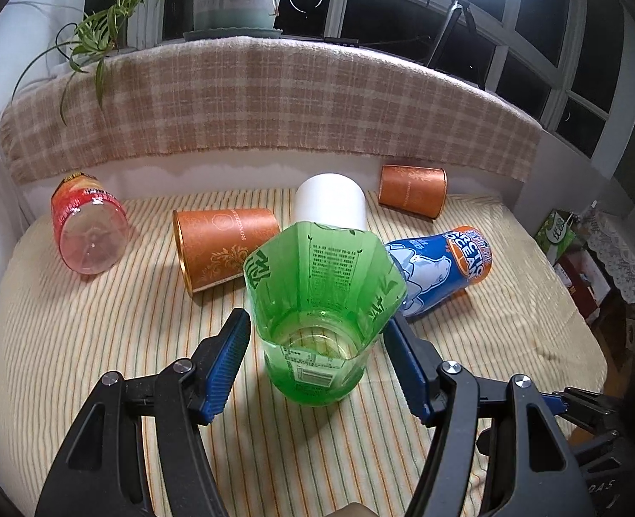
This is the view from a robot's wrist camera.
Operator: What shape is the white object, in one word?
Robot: Cylindrical
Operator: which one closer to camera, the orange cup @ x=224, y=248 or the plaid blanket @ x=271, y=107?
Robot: orange cup
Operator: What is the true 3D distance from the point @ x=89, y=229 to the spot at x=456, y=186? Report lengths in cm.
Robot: 51.6
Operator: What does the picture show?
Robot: A black gripper with blue pads reaches toward a cut green plastic container on a striped cloth, with several cups and cut containers lying behind it.
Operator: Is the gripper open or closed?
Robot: The gripper is open.
